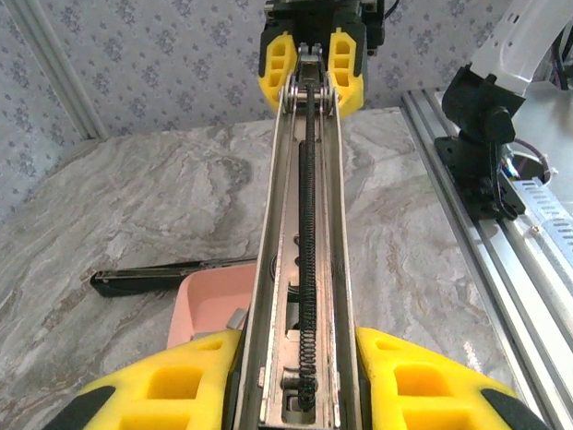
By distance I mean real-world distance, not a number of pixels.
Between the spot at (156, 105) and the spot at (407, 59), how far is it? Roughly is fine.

They're about 56 cm apart.

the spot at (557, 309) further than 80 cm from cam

No.

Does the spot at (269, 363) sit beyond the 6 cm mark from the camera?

Yes.

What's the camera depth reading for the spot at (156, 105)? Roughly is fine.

Roughly 84 cm.

